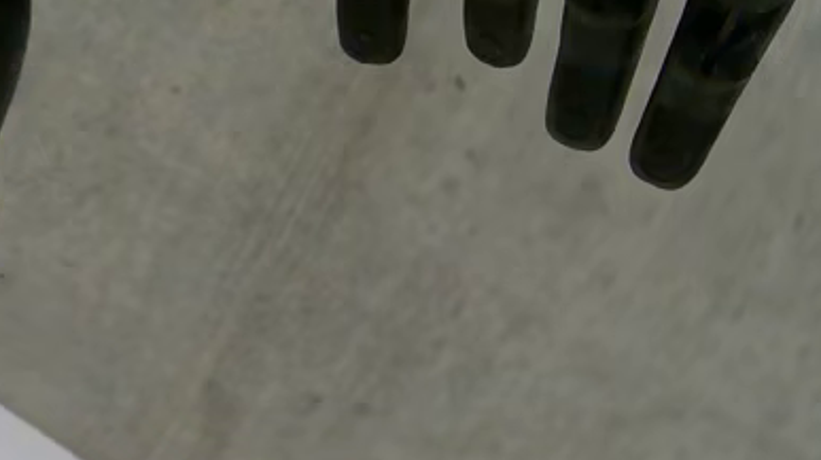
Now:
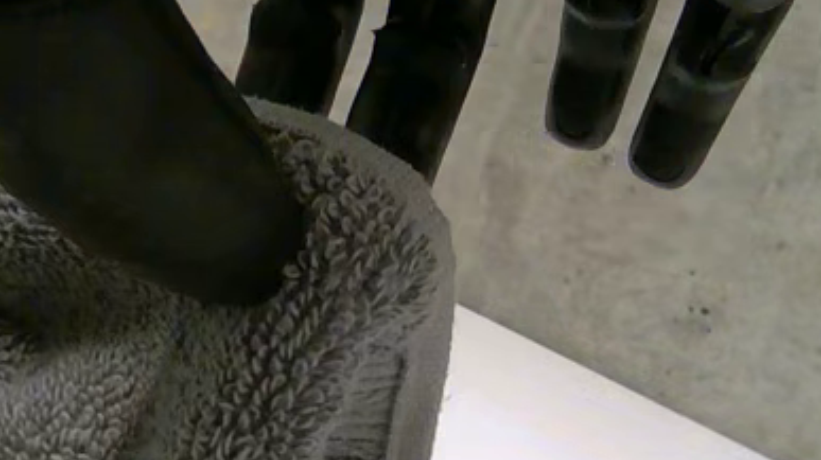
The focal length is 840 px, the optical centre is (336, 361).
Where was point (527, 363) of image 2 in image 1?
out of view
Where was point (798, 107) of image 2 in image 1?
[476, 389]
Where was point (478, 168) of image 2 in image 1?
[197, 388]
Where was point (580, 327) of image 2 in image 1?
out of view
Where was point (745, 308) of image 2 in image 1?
out of view
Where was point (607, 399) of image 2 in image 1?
out of view
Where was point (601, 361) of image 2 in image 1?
out of view
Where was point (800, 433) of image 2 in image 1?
out of view
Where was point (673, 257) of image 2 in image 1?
out of view
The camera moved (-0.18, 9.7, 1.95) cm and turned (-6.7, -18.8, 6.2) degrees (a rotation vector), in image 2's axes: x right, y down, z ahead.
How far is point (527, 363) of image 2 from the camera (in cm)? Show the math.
In image 1: out of view, so can't triangulate
Estimated depth ≈ 62.9 cm
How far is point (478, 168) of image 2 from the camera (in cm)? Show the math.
In image 1: (197, 388)
Lens distortion: small
Corrected for the turn = (197, 388) rotated by (6.7, 18.8, -6.2) degrees = (473, 289)
Disparity in y = 289 - 168 = 121 px
Pixels from centre = 289 - 361 = -72 px
Depth = (focal length × move down - pixels from centre × move ahead) / disparity = (840 × 9.7 - (-72) × 1.95) / 121 = (8148 - (-140.4)) / 121 = 8288.4 / 121 = 68.5 cm
